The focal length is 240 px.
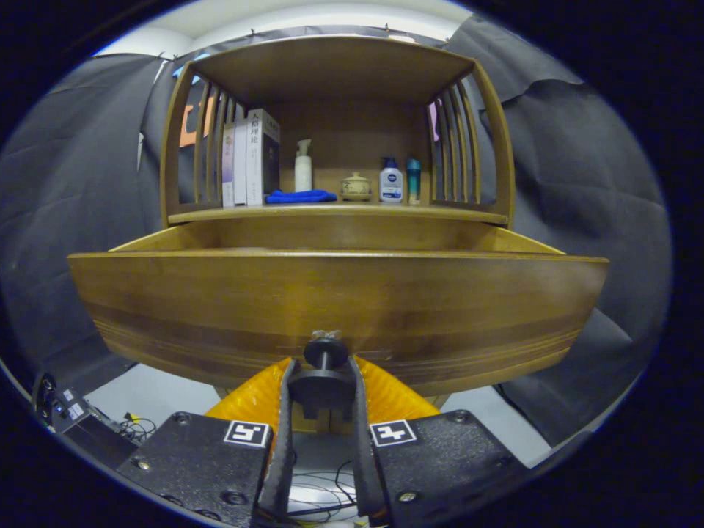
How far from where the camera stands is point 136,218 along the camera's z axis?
0.741m

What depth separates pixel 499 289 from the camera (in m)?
0.131

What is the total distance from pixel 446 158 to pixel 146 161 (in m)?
1.276

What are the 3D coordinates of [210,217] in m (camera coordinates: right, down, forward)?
(-0.199, -0.078, 0.286)

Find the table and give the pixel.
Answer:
(334,213)

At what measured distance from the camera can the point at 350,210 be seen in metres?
0.293

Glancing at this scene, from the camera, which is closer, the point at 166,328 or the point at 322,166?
the point at 166,328

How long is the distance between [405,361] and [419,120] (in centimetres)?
72.3

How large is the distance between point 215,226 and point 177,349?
0.283 metres

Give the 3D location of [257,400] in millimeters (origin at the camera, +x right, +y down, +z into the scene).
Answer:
(-40, 70, 81)

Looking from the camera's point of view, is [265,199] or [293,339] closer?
[293,339]

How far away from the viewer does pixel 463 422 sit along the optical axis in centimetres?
5.5

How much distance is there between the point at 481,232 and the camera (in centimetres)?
33.4

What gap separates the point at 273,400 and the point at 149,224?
1215mm

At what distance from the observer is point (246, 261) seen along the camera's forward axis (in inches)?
4.60

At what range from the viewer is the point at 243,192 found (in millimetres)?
457

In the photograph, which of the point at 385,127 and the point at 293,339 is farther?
the point at 385,127

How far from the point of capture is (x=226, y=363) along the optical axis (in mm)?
140
